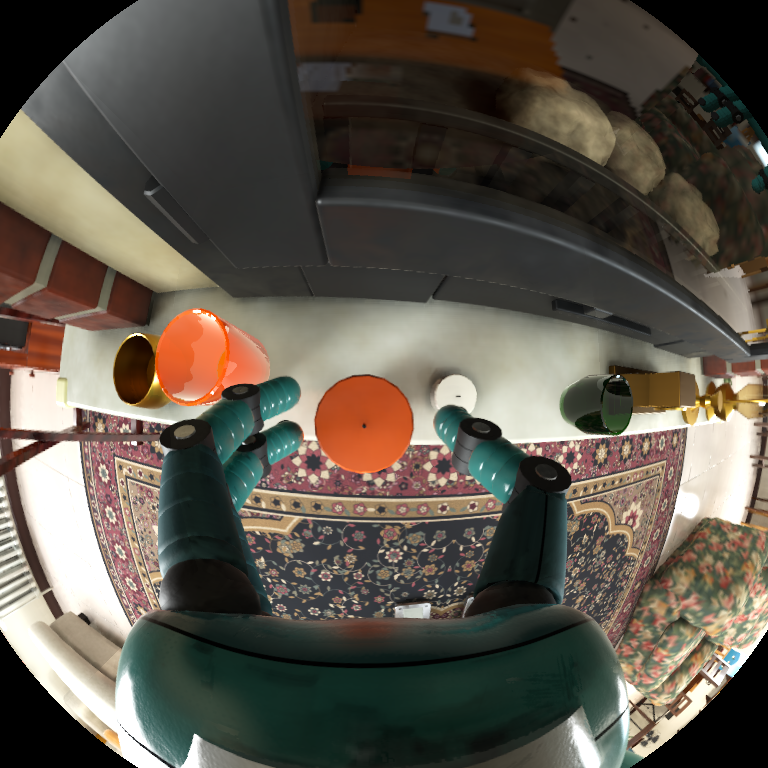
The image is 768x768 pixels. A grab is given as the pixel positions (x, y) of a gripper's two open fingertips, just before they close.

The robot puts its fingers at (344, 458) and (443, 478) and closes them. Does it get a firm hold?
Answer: No

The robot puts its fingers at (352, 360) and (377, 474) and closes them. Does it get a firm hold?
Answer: Yes

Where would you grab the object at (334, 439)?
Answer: [[305, 424], [423, 411]]

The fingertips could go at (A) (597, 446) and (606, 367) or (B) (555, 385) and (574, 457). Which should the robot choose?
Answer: A

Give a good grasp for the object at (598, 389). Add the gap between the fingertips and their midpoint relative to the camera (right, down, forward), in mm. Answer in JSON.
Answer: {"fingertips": [[593, 444], [595, 364]], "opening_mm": 79, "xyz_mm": [207, 20, 213]}

